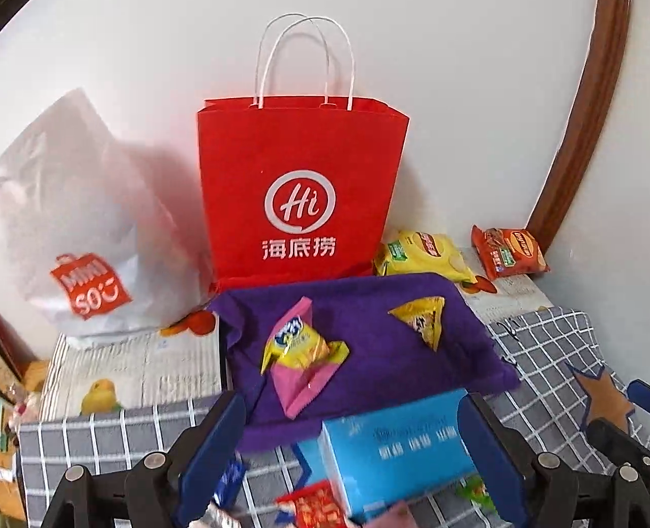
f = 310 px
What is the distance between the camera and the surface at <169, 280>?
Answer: 35.6cm
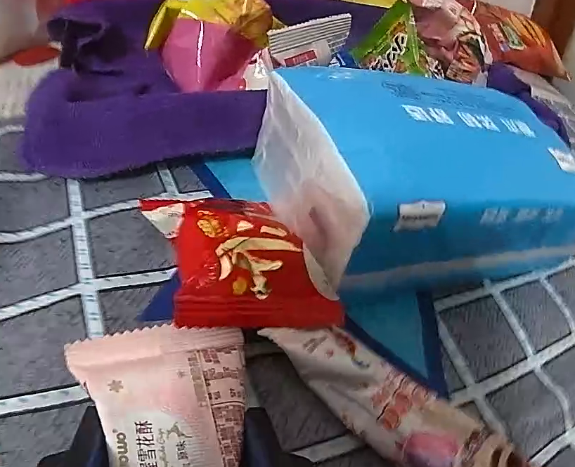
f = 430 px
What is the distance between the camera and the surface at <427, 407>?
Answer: 11.9cm
